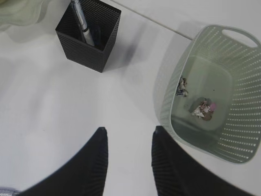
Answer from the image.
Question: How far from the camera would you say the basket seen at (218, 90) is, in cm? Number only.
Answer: 41.3

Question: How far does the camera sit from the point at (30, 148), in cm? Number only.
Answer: 33.9

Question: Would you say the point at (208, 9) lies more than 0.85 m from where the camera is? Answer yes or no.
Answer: No.

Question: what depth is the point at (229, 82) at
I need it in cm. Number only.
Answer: 42.0

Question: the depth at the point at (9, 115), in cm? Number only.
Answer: 34.4

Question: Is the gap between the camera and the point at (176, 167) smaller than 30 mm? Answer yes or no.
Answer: No.

